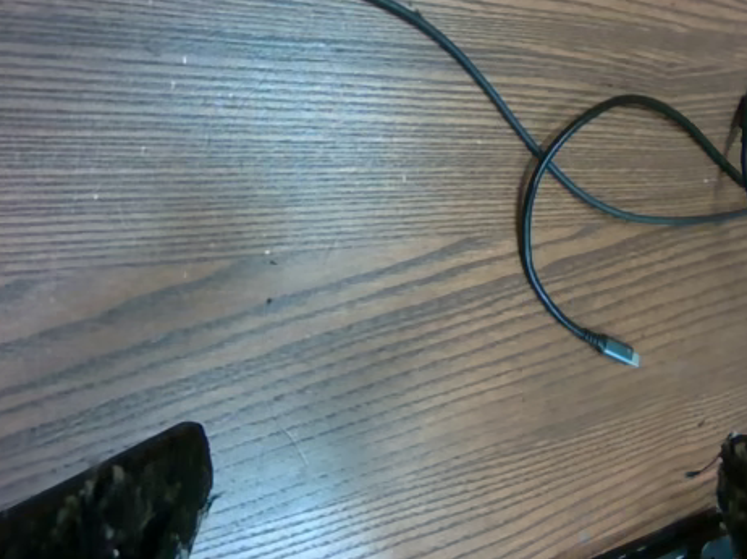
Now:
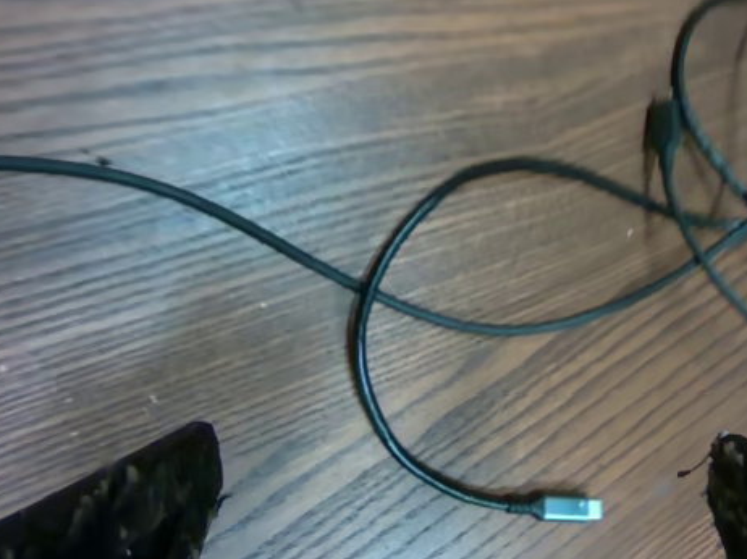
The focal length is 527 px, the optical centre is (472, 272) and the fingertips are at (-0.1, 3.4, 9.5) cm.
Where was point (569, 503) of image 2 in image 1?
[622, 348]
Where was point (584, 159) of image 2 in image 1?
[692, 117]
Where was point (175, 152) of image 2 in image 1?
[457, 22]
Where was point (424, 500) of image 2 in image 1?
[533, 310]
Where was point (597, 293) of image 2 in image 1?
[675, 213]
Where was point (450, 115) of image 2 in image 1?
[619, 56]
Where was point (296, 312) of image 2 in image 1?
[496, 154]
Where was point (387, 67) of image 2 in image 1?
[590, 9]
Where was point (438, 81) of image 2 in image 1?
[619, 30]
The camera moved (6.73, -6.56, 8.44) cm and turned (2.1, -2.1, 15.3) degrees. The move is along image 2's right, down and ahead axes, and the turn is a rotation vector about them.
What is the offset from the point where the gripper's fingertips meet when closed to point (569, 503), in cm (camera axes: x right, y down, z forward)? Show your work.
Same point in image 1: (622, 348)
Lens distortion: small
With the camera's turn undone = (622, 348) rotated by (-2.1, 2.1, -15.3) degrees = (661, 323)
Parallax in y = 323 - 503 = -180 px
Pixels from centre = 323 - 272 = 51 px
Depth = (focal length * move down - pixels from centre * move ahead) / parallax = (527 * (-6.56) - 51 * 8.44) / (-180) = (-3457.12 - 430.44) / (-180) = -3887.56 / (-180) = 21.6 cm
Right of the camera = (x - centre x) * depth / focal length = (569 - 472) * 21.6 / 527 = 4.0 cm
Down from the camera = (y - centre y) * depth / focal length = (503 - 272) * 21.6 / 527 = 9.5 cm
Offset = (right, down, depth) - fingertips = (4.0, 9.5, 21.6) - (-0.1, 3.4, 9.5) = (4.1, 6.1, 12.1) cm
Between the fingers? no
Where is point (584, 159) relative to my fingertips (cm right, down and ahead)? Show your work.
Same point in image 1: (692, 117)
Lens distortion: small
With the camera's turn undone = (692, 117) rotated by (-2.1, 2.1, -15.3) degrees = (665, 80)
Parallax in x = 665 - 584 = 81 px
Pixels from centre = 665 - 472 = 193 px
Depth = (focal length * move right - pixels from centre * move ahead) / parallax = (527 * 6.73 - 193 * 8.44) / 81 = (3546.71 - 1628.92) / 81 = 1917.79 / 81 = 23.7 cm
Right of the camera = (x - centre x) * depth / focal length = (584 - 472) * 23.7 / 527 = 5.0 cm
Down from the camera = (y - centre y) * depth / focal length = (159 - 272) * 23.7 / 527 = -5.1 cm
Offset = (right, down, depth) - fingertips = (5.0, -5.1, 23.7) - (-0.1, 3.4, 9.5) = (5.1, -8.5, 14.2) cm
Between the fingers? no
